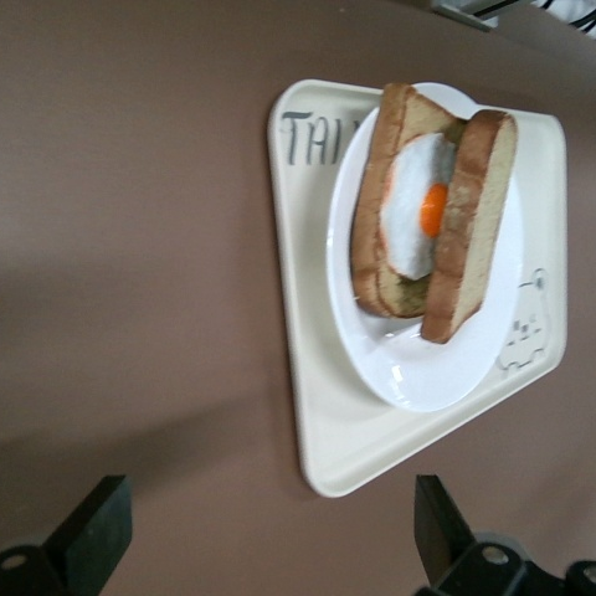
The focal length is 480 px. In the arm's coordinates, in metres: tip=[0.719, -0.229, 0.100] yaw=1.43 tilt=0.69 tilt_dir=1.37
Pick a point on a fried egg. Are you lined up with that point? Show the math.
Fried egg: pixel (419, 205)
Where the gripper would land if lowered straight down: (156, 409)
Error right in the image ≈ 0.153 m
Error up in the image ≈ 0.103 m
Image right, in the arm's axes = (cos(yaw), sin(yaw)) = (cos(1.43), sin(1.43)) = (0.140, 0.990)
Image up, in the arm's axes = (-sin(yaw), cos(yaw)) = (-0.990, 0.140)
Move = error right · image right + error up · image up = 0.153 · (0.140, 0.990) + 0.103 · (-0.990, 0.140) = (-0.081, 0.166) m
Goal = tip + move = (0.719, -0.229) + (-0.081, 0.166) = (0.638, -0.063) m
Distance to move = √((-0.081)² + 0.166²) = 0.185 m
Lined up (within 0.02 m)? 0.185 ≥ 0.02, so no
